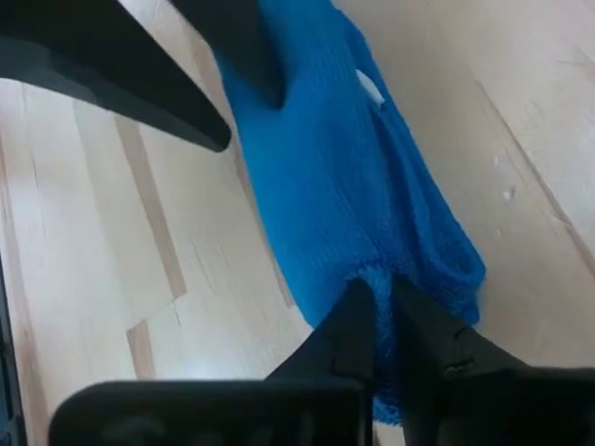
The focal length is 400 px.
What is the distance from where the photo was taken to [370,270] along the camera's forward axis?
9.6 centimetres

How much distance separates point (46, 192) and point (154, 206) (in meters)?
0.080

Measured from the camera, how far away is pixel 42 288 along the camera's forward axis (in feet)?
0.666

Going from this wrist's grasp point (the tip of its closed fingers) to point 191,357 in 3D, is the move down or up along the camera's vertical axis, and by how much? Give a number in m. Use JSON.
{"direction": "down", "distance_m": 0.030}

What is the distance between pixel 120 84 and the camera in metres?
0.113

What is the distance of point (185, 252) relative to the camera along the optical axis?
0.510ft

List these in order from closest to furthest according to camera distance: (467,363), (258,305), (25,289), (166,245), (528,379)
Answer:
(528,379) < (467,363) < (258,305) < (166,245) < (25,289)

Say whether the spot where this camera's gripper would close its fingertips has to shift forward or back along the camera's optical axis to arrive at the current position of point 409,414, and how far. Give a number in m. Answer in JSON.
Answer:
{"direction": "back", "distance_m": 0.034}

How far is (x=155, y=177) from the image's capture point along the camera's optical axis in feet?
0.555

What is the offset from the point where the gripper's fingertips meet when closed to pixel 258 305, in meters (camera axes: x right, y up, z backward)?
(-0.032, -0.008, -0.027)

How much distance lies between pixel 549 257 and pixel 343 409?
0.262ft

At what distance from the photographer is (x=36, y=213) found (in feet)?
0.698

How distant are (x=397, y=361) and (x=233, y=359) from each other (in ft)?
0.238

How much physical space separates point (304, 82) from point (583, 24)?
71 mm

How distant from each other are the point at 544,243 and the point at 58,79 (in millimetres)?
131

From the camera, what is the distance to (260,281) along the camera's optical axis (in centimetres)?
13.6

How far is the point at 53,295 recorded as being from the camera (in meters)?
0.198

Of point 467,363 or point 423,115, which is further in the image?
point 423,115

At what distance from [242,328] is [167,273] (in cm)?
4.1

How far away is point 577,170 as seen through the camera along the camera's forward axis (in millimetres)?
91

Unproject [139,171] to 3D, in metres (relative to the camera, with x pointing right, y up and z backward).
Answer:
(-0.066, 0.022, -0.175)

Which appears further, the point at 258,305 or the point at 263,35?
the point at 258,305

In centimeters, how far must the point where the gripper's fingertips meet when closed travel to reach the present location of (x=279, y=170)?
4.1

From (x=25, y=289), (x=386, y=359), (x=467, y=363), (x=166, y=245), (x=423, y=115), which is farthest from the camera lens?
(x=25, y=289)

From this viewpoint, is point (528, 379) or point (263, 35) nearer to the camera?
point (528, 379)

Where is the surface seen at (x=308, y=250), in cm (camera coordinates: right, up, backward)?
(0.3, -0.7, -10.5)

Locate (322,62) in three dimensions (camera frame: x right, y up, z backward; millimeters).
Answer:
(7, 44, -110)
